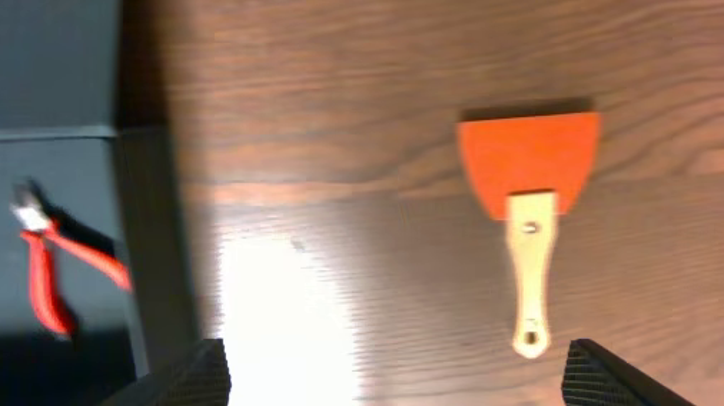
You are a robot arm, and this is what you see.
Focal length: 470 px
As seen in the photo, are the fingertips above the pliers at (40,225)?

No.

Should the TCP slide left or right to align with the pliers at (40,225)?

Left, that's it.

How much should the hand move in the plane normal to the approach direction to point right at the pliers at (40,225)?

It's 23.5 cm to the left and 6.6 cm down in the gripper's frame.

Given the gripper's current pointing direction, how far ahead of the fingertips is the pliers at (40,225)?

19.8 cm in the pointing direction.

